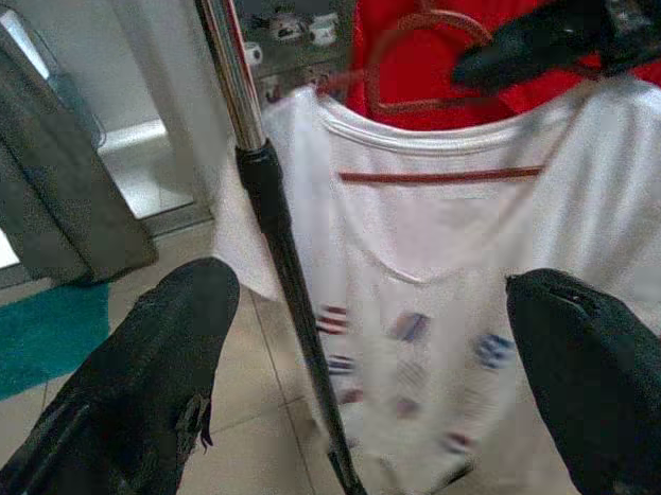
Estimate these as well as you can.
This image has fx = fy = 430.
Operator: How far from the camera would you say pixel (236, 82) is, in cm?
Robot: 26.8 cm
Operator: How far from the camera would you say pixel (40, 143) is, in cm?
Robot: 96.9 cm
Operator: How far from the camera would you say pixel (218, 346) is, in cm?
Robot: 8.7 cm
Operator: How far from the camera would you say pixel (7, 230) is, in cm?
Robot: 106.8 cm
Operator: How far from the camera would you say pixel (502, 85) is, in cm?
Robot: 27.3 cm
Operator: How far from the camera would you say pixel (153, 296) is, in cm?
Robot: 8.0 cm
